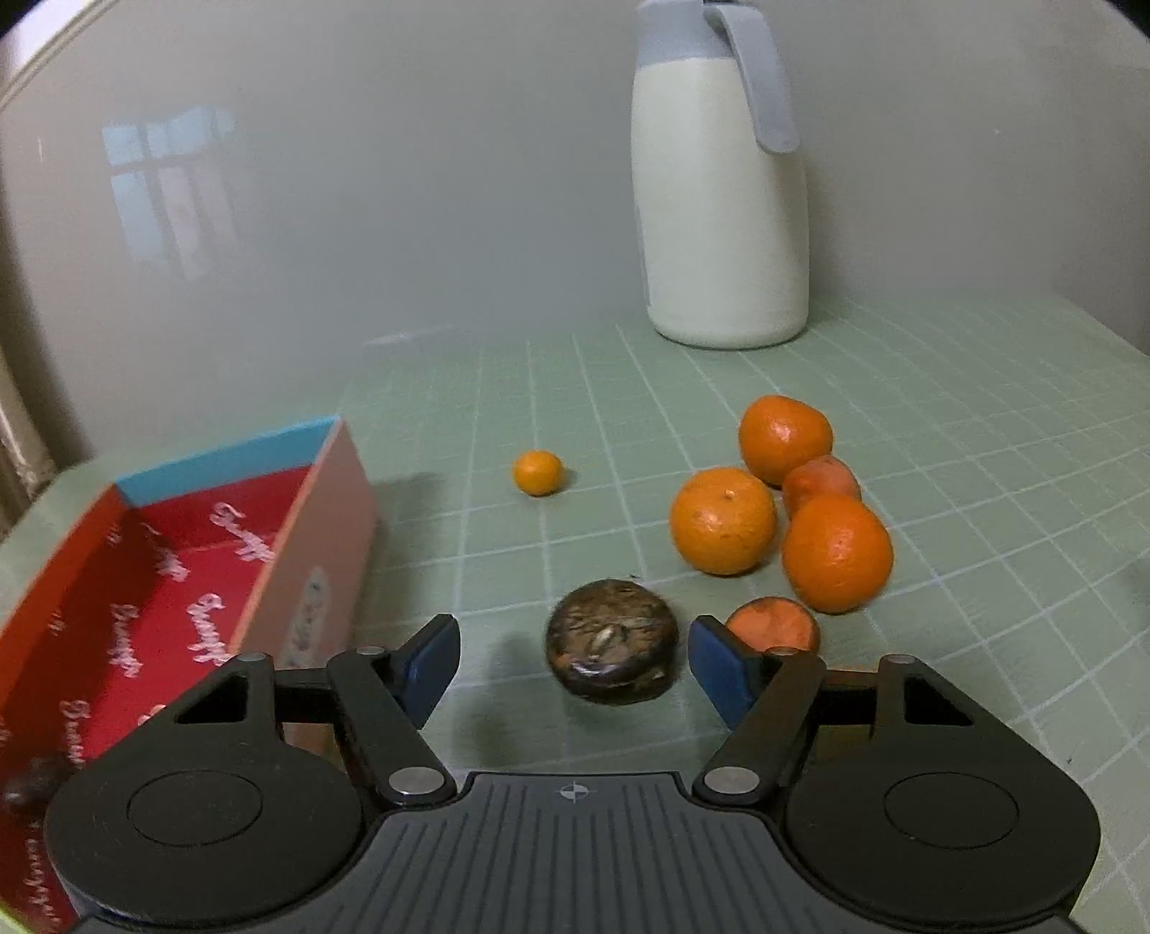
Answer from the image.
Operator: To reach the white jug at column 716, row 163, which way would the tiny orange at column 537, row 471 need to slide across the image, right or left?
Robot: Right
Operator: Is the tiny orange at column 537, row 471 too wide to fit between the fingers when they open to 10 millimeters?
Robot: Yes
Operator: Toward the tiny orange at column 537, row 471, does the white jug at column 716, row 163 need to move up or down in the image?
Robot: Down
